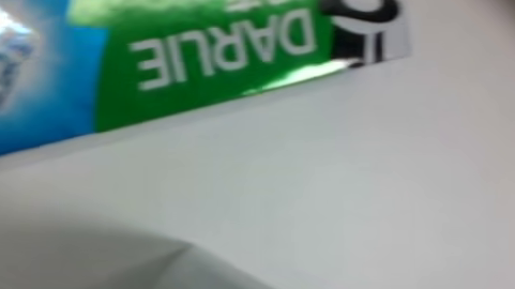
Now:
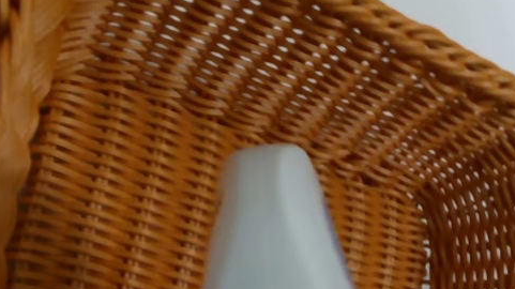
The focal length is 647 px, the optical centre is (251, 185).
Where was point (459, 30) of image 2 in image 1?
out of view
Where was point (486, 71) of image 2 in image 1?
out of view
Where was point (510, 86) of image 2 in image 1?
out of view
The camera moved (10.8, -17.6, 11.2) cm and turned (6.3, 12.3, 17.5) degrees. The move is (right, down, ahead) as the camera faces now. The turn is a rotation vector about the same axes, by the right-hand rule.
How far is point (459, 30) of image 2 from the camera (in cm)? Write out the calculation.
Same point in image 1: out of view, so can't triangulate
Depth ≈ 43.7 cm
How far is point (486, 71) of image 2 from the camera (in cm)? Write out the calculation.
Same point in image 1: out of view, so can't triangulate
Depth ≈ 29.5 cm
